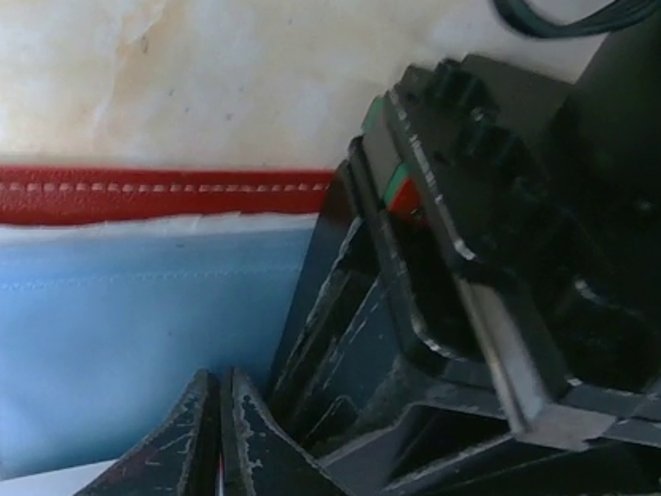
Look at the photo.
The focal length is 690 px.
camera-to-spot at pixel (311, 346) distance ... 14.0 centimeters.
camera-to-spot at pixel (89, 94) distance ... 12.5 centimeters.
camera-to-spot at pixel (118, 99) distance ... 12.7 centimeters.
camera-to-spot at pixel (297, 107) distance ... 13.9 centimeters.
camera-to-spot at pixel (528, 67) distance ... 15.1 centimeters.
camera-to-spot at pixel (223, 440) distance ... 10.1 centimeters.
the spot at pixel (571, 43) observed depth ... 15.2 centimeters.
